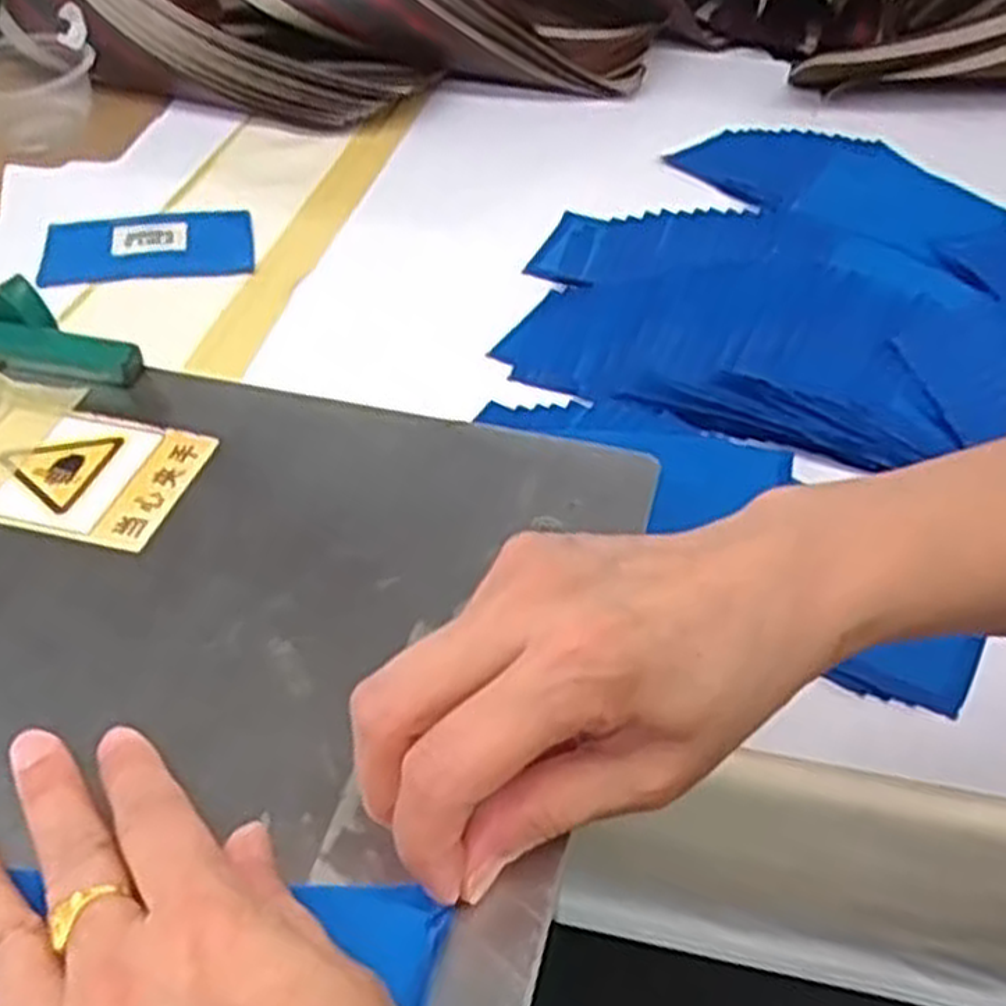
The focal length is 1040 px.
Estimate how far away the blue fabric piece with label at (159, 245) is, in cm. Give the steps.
Opposite edges: (41, 255), (254, 242)
Actual size ~ 14.6 cm
Size in pixels = sqrt((254 - 41)**2 + (255 - 242)**2) = 213 px
Depth = focal length * actual size / size in pixels = 1040 * 14.6 / 213 = 71.3 cm
